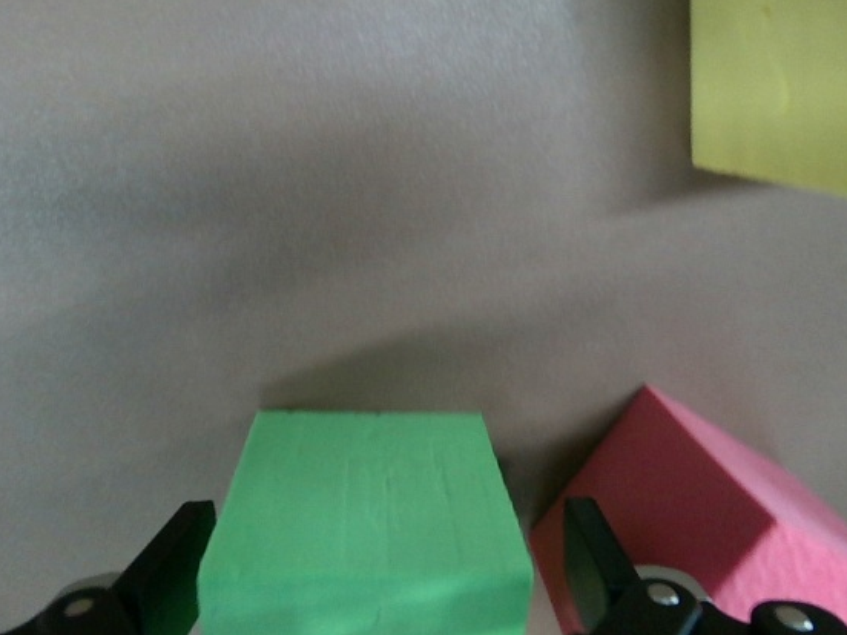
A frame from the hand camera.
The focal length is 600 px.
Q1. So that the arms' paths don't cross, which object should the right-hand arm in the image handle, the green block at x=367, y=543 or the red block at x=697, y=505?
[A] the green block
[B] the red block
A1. B

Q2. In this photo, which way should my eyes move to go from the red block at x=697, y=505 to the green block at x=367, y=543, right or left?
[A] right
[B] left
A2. B

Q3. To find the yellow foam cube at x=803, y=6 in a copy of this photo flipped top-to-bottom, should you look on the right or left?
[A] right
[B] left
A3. A

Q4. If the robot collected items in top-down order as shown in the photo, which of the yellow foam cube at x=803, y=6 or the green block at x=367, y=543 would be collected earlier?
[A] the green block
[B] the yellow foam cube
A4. B

